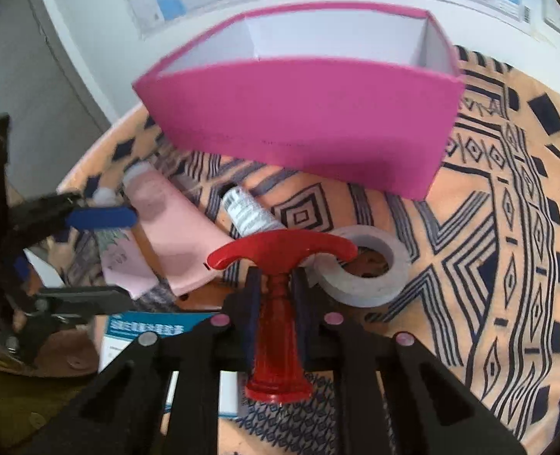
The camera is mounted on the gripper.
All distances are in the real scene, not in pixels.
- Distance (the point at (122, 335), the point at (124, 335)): 0.3 cm
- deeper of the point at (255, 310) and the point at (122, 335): the point at (122, 335)
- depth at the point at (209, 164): 23.5 cm
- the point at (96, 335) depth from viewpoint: 15.4 cm
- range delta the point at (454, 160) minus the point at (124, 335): 3.9 cm
